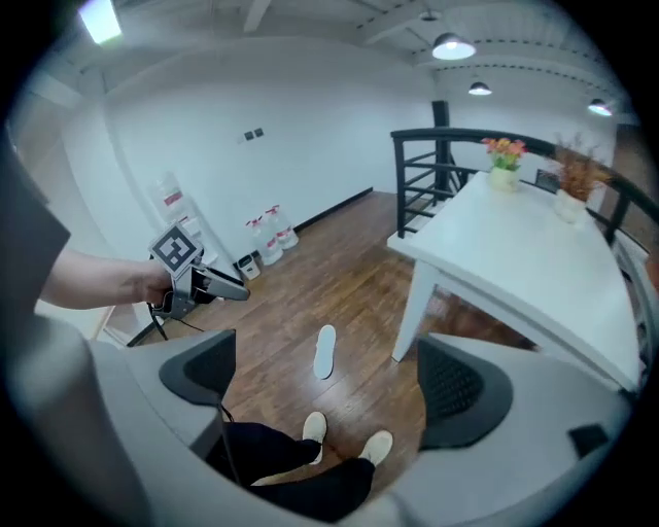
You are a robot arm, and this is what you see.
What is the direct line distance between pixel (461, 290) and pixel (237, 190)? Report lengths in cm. 208.6 centimeters.
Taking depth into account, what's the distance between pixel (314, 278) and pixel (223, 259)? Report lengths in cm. 93.6 centimeters.
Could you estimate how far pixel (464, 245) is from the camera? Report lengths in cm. 26.0 centimeters.
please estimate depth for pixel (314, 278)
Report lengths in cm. 147.2 centimeters.
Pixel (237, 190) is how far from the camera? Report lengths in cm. 158.6 centimeters.
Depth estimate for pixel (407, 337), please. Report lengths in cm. 55.1 centimeters.
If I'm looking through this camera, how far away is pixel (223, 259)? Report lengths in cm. 138.7 centimeters.
